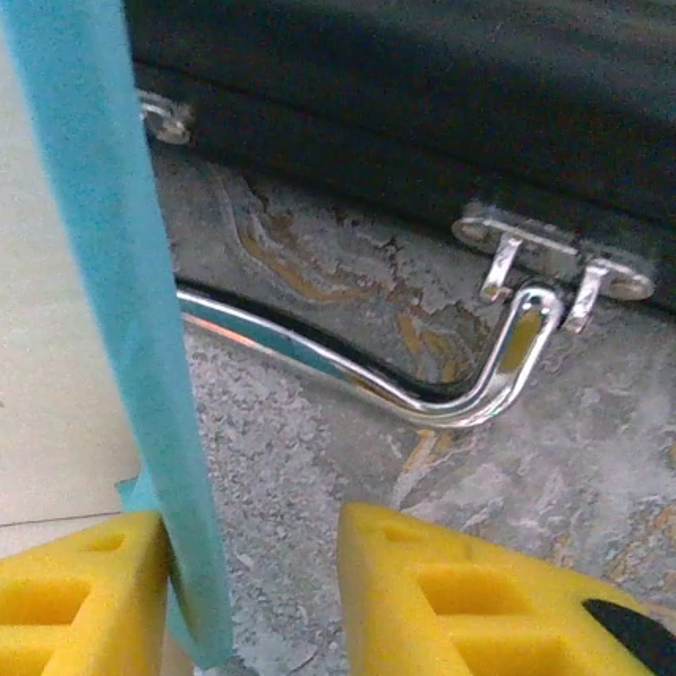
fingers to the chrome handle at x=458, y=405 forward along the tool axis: 3.2 centimetres
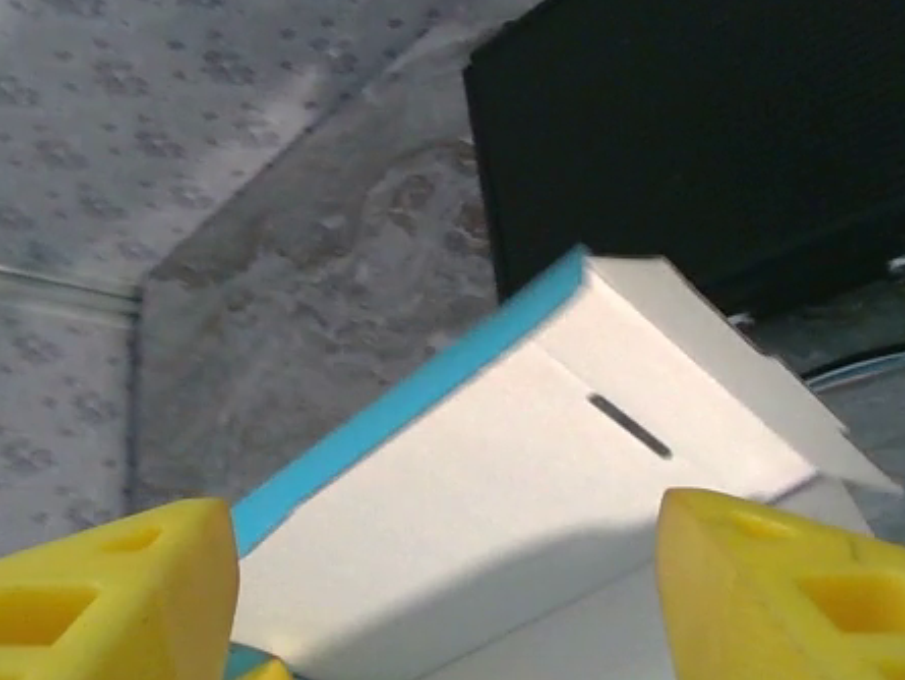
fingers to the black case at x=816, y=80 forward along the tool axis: 25.2 centimetres
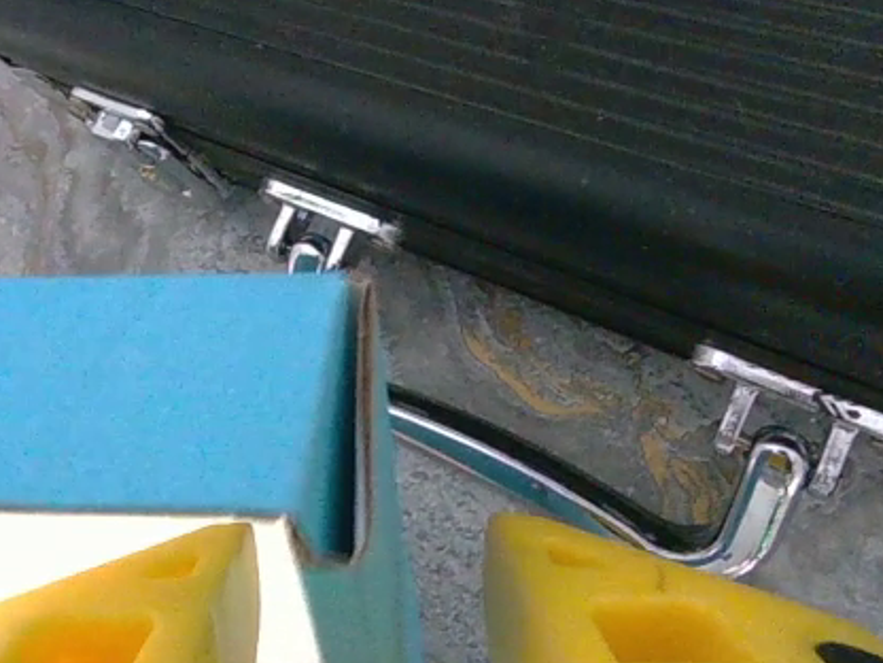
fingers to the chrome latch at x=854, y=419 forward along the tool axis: 3.4 centimetres
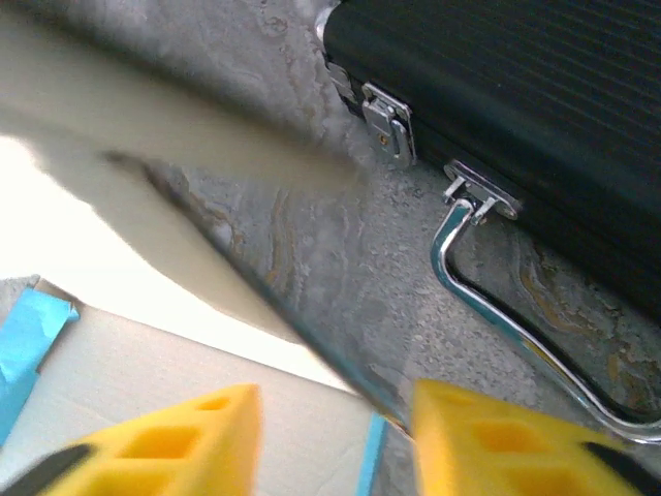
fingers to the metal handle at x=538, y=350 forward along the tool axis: 5.0 centimetres
